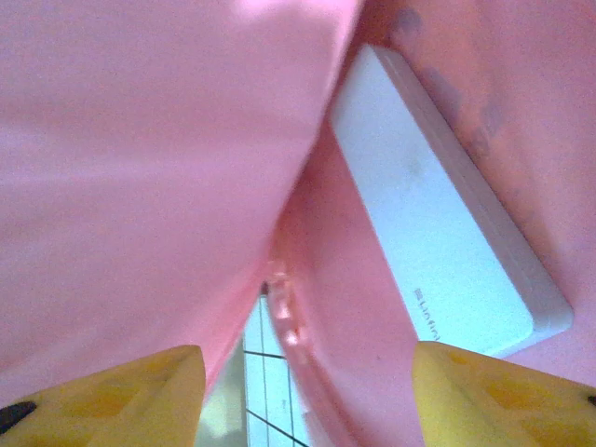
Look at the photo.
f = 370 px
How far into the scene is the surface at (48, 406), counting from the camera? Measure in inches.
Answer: Around 2.5 inches
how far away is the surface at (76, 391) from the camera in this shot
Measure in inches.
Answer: Around 2.7 inches
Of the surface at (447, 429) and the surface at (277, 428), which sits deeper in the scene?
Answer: The surface at (277, 428)
